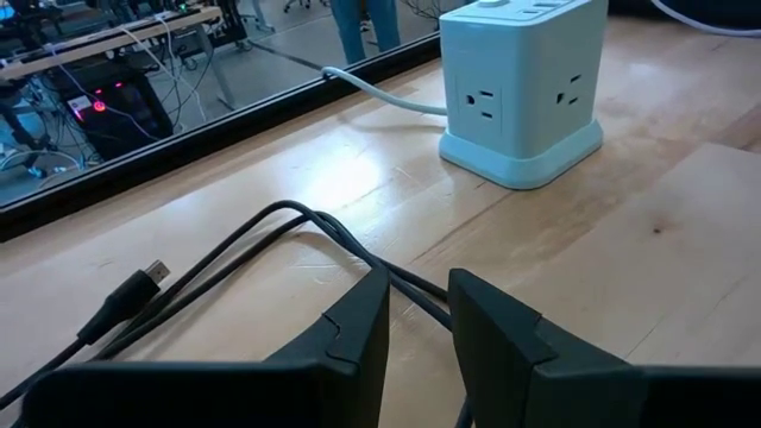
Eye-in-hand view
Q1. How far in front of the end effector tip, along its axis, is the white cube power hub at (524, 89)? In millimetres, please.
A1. Still 106 millimetres.

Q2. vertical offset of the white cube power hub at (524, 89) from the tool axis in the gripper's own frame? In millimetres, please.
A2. It's 50 millimetres up in the gripper's frame.

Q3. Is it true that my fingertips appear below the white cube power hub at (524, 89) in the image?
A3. Yes.

